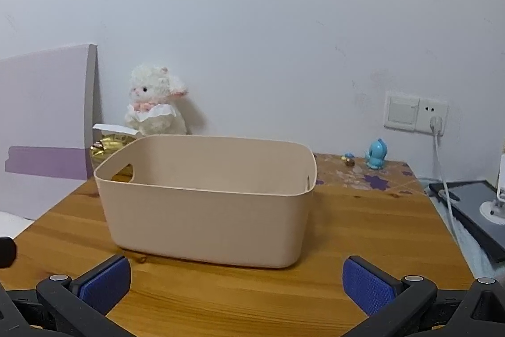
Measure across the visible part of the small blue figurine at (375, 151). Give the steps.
Physical span ≈ 7.4 cm
Opposite edges: (372, 169), (379, 138)
Span in the image = √((379 − 372)² + (169 − 138)²) = 32 px
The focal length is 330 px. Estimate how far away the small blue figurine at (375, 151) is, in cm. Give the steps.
Distance = focal length × physical span ÷ span in the image = 330 × 7.4 ÷ 32 = 76.3 cm
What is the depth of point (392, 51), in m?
0.70
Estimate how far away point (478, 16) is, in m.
0.60
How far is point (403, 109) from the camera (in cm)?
74.8
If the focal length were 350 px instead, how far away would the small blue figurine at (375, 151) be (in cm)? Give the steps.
Distance = focal length × physical span ÷ span in the image = 350 × 7.4 ÷ 32 = 80.9 cm
